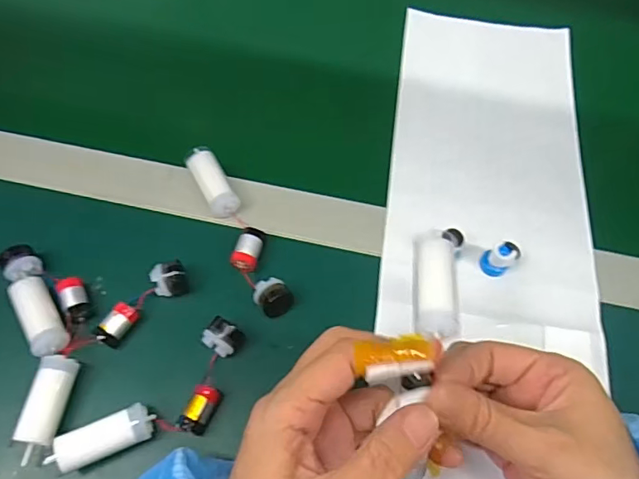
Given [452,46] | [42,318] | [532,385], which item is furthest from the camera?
[452,46]

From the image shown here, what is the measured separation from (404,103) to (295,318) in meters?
0.208

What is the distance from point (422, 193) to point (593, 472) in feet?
0.745

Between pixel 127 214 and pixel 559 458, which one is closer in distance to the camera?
pixel 559 458

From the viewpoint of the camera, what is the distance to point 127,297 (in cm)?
34.6

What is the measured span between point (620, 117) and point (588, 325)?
0.532m

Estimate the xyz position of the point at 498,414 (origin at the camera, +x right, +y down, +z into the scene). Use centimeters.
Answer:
(8.0, 7.8, 23.1)

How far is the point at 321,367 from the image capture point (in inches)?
9.07

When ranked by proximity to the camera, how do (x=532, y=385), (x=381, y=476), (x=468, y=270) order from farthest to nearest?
(x=468, y=270) > (x=532, y=385) > (x=381, y=476)

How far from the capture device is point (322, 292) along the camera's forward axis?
356 mm

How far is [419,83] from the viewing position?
17.47 inches

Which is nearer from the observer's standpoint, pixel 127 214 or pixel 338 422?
pixel 338 422

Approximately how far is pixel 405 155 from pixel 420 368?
217 mm

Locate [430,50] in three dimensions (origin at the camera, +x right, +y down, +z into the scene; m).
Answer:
(0.099, -0.168, 0.459)

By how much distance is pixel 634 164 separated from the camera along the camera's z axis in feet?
2.441

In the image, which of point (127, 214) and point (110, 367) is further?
point (127, 214)

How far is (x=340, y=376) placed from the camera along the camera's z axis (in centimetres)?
23.3

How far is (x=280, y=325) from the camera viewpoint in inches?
13.47

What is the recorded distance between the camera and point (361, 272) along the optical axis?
36.3cm

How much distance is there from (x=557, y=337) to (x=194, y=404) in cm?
23.3

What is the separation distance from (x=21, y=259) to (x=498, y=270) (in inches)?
12.52

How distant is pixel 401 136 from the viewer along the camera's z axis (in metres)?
0.420

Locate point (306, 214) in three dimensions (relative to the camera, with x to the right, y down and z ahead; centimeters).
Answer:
(-0.9, -1.8, 38.5)
